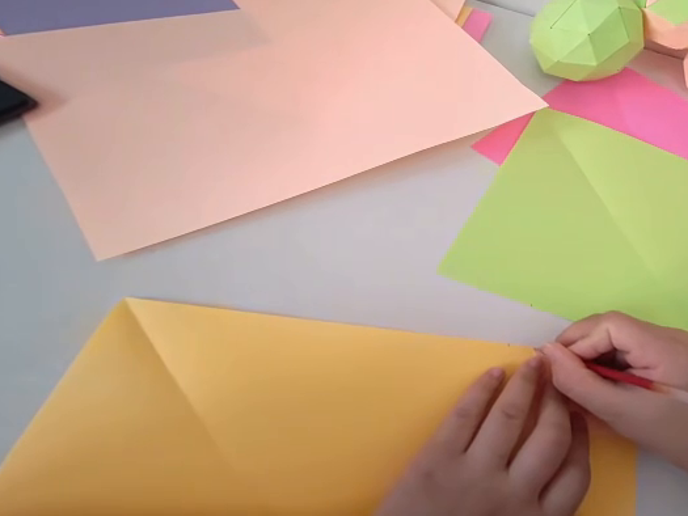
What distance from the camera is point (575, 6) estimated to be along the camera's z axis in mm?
234

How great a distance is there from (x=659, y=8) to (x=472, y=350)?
0.352m

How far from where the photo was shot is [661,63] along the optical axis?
0.995 ft

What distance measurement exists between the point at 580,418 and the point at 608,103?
12.62 inches

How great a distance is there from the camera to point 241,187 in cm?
29.1

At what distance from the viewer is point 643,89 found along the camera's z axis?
29.8cm

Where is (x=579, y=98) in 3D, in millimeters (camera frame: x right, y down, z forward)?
(190, -179, 299)

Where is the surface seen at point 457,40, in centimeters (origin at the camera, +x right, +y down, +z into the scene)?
(8.0, -22.9, 29.9)

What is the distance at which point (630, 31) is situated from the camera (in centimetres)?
23.4

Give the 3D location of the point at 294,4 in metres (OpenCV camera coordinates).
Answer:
(-0.044, -0.263, 0.331)

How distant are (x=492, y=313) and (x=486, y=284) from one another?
0.078 feet

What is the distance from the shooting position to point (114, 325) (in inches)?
11.28

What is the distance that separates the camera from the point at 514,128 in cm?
29.7

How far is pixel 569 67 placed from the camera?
26.7 centimetres

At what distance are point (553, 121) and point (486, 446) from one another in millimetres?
292

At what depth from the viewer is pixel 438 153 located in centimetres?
30.1
